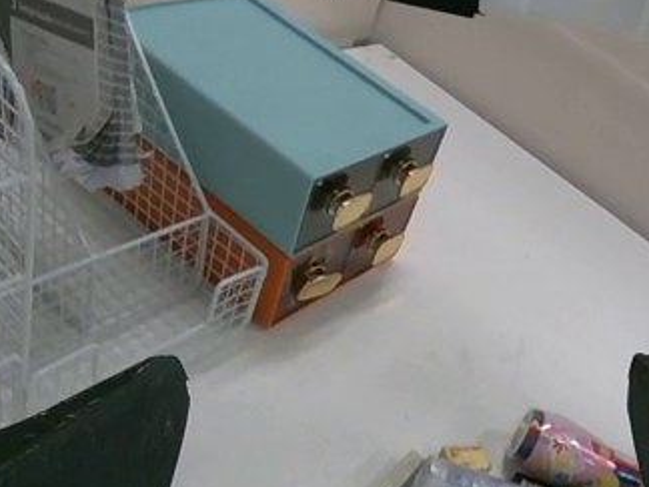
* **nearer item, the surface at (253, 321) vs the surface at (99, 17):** The surface at (99, 17)
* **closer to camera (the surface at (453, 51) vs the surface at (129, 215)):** The surface at (129, 215)
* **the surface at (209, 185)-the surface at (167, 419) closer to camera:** The surface at (167, 419)
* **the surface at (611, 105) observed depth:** 864mm
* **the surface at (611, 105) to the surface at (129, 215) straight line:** 537mm
